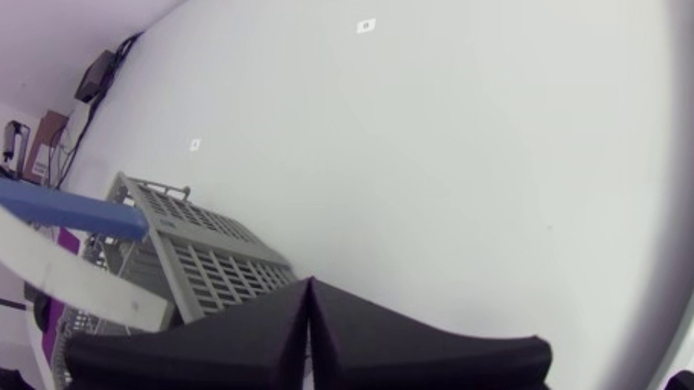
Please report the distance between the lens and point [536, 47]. 197 mm
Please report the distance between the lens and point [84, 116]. 874 mm
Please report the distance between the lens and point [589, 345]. 135 mm
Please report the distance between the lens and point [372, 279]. 214 mm
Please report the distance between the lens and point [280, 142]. 297 mm
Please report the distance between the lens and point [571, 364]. 136 mm
